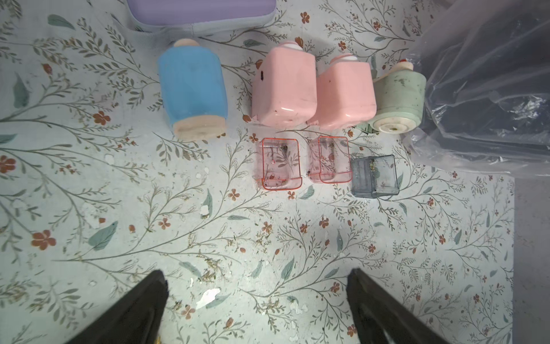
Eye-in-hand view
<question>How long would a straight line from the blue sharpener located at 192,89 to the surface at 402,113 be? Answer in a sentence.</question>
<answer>Measured point to point, the blue sharpener located at 192,89 and the surface at 402,113 are 242 mm apart.</answer>
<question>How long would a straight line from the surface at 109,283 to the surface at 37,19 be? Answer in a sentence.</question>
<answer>Measured point to point, the surface at 109,283 and the surface at 37,19 are 267 mm apart.</answer>
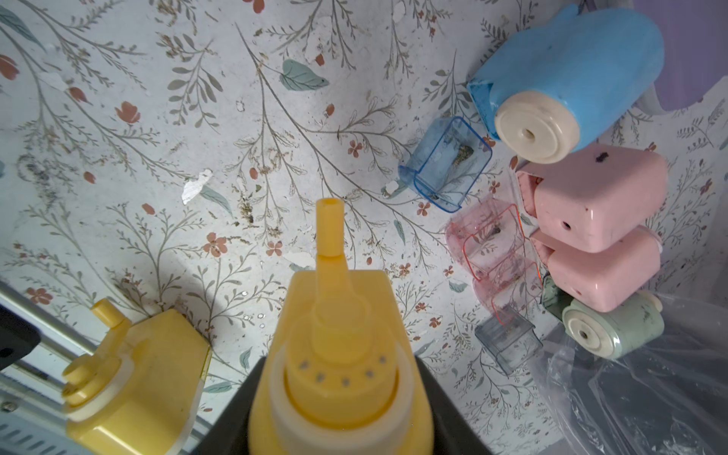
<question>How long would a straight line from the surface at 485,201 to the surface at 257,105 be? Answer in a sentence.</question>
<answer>Measured point to point, the surface at 485,201 and the surface at 257,105 are 220 mm apart.</answer>
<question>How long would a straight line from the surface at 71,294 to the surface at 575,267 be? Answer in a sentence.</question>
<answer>Measured point to point, the surface at 71,294 and the surface at 575,267 are 425 mm apart.</answer>
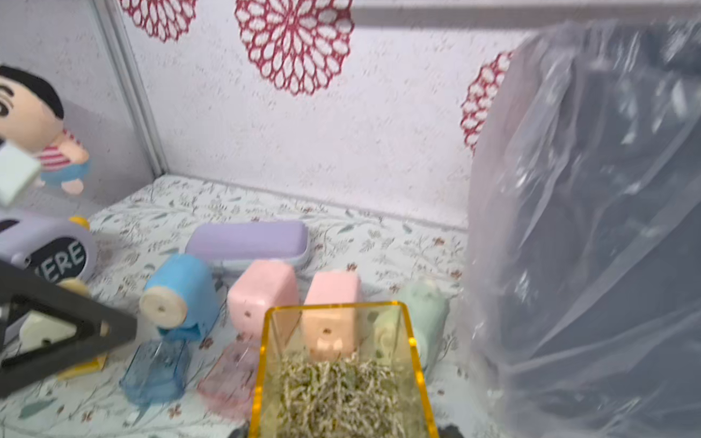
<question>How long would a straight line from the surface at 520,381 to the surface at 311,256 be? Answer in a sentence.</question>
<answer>Measured point to point, the surface at 520,381 and the surface at 311,256 are 339 mm apart.</answer>
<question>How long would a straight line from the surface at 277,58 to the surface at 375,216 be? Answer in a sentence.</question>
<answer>Measured point to point, the surface at 277,58 and the surface at 375,216 are 298 mm apart.</answer>
